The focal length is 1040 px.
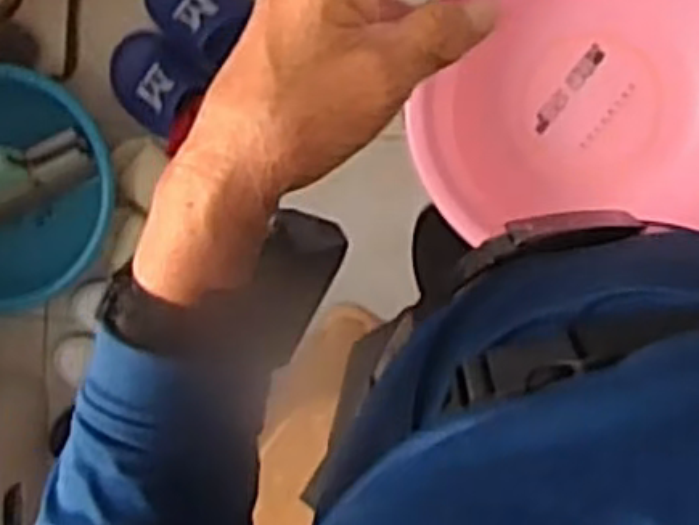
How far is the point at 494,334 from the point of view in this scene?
435mm

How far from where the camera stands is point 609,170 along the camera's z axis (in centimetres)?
117.3

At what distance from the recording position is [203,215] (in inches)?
15.37

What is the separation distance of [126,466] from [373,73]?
0.182 m

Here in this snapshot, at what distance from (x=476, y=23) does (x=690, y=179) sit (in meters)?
0.802

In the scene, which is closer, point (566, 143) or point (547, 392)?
point (547, 392)

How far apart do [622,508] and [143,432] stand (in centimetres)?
20.3

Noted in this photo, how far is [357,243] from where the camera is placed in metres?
1.493

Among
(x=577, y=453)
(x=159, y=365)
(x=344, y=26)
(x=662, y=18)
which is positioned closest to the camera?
(x=577, y=453)

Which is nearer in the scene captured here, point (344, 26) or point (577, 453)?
point (577, 453)

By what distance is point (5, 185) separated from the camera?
150.1cm

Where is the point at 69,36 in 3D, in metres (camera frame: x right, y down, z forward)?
(-0.416, -0.337, 1.533)

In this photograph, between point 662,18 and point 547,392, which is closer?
point 547,392

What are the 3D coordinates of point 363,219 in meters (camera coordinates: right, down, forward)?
(0.020, -0.062, 1.473)

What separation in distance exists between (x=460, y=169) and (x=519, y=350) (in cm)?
72.8

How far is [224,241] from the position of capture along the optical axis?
397mm

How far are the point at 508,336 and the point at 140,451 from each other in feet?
0.507

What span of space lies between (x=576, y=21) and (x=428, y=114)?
20.2 cm

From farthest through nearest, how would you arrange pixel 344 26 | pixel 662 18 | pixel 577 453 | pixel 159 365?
pixel 662 18 > pixel 159 365 > pixel 344 26 > pixel 577 453

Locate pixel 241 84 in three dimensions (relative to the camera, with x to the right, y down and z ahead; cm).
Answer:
(-4.0, -6.7, 38.7)

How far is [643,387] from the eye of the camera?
0.366 m

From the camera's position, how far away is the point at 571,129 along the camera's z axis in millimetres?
1171

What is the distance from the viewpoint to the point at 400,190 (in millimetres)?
1469
